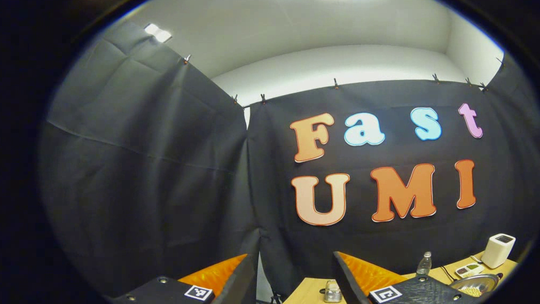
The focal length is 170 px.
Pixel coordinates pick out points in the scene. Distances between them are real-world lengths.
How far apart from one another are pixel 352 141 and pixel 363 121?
0.155 m

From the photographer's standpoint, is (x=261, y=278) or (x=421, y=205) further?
(x=261, y=278)

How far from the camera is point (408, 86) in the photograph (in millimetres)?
737

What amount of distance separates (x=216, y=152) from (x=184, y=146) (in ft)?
0.715

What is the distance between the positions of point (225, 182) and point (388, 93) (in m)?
1.137

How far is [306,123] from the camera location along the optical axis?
1.045 meters

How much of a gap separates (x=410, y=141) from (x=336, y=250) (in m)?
0.777

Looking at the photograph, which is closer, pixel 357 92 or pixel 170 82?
pixel 170 82

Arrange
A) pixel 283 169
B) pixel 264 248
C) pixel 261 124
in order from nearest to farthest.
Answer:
pixel 264 248, pixel 283 169, pixel 261 124

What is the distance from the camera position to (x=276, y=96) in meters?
1.379

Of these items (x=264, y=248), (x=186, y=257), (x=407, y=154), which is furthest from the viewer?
(x=264, y=248)

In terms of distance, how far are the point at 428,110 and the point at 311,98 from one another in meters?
0.775

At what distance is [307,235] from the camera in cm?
83.5

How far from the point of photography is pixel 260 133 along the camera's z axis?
3.993ft

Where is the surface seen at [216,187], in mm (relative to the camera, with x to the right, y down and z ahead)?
(-282, 203, 840)

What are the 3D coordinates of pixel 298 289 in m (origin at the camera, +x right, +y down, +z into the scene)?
(0.103, 0.718, 0.538)

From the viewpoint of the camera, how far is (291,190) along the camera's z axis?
0.967 meters

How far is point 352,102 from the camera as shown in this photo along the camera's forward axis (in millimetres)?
927

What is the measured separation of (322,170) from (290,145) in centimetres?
28.5

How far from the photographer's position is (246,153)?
3.749 ft

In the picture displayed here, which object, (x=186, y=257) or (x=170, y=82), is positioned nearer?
(x=186, y=257)

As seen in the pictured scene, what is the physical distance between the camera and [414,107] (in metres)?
0.684

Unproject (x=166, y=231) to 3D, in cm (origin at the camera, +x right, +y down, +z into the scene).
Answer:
(-41.5, 32.5, 50.4)
